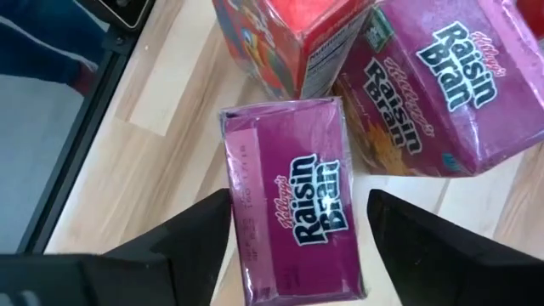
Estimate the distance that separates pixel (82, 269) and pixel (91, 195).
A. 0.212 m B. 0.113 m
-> A
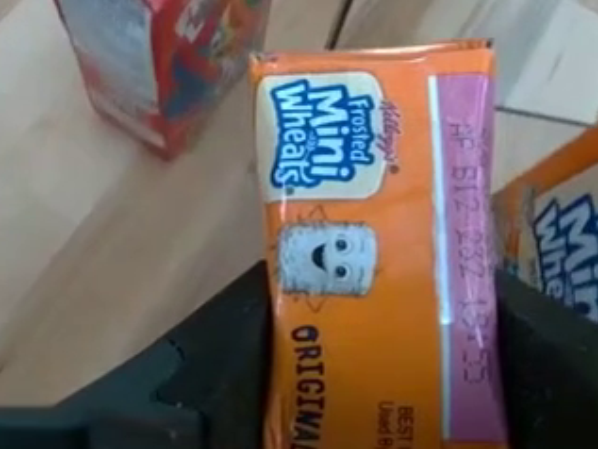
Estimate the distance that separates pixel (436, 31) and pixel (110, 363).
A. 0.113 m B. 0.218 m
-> B
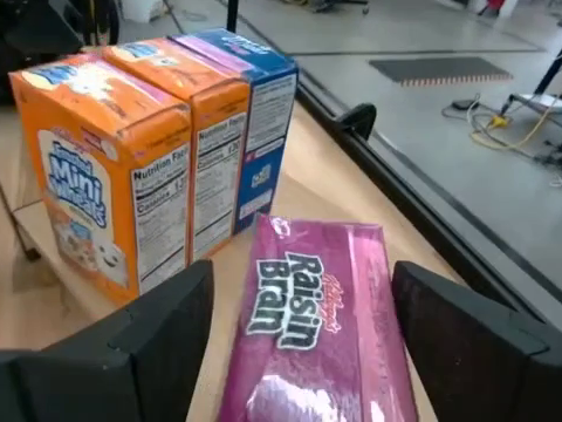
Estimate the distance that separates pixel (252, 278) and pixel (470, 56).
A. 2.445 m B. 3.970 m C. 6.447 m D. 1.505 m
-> B
